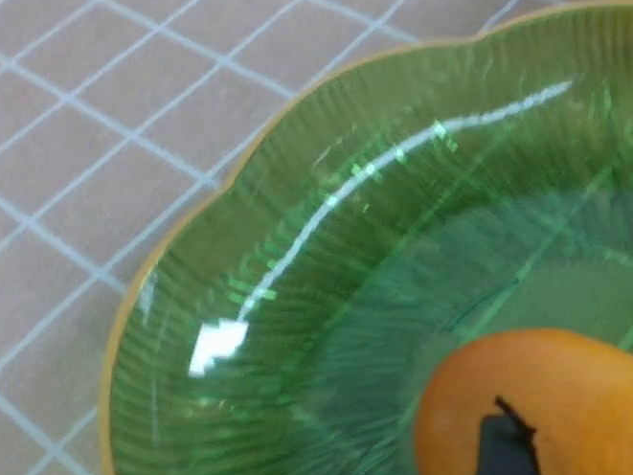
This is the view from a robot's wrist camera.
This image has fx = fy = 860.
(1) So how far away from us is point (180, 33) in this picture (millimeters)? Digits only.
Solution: 400
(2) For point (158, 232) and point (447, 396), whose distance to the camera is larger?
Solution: point (158, 232)
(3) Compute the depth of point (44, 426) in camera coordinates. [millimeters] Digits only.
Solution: 276
